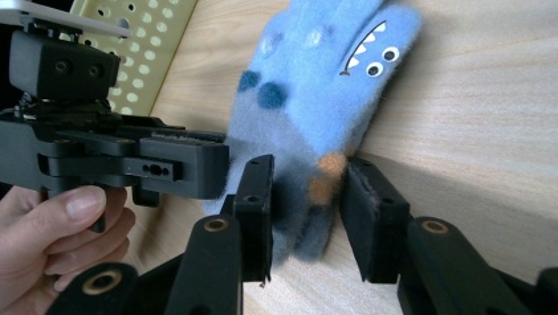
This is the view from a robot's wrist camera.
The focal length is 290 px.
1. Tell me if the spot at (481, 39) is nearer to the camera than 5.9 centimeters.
No
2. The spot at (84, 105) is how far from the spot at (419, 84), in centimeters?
18.9 centimeters
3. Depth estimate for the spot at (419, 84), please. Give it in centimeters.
10.5 centimeters
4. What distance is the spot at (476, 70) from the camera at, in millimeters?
92 millimeters
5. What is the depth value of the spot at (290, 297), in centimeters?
11.8 centimeters
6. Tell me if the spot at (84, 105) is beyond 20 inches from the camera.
No
